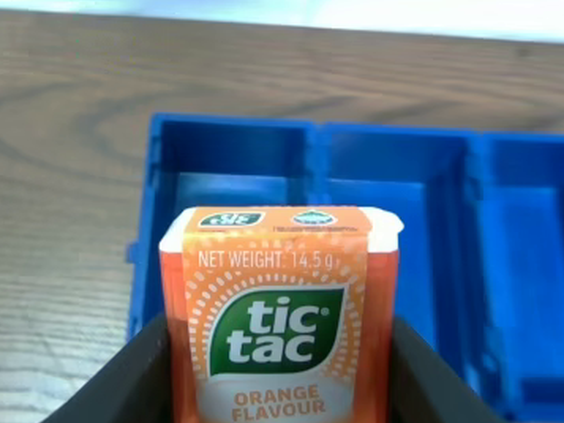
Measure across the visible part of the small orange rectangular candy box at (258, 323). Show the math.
True span ≈ 3.5 cm
Edges: (169, 323), (391, 323)
Span in the image = 391 − 169 = 222 px
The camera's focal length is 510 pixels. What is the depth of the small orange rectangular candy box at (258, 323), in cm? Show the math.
Depth = focal length × true span ÷ span in the image = 510 × 3.5 ÷ 222 = 8.0 cm
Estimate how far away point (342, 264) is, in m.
0.078
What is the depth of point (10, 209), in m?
0.356
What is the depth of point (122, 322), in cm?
33.3
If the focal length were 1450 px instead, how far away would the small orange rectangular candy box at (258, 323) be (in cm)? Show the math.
Depth = focal length × true span ÷ span in the image = 1450 × 3.5 ÷ 222 = 22.9 cm
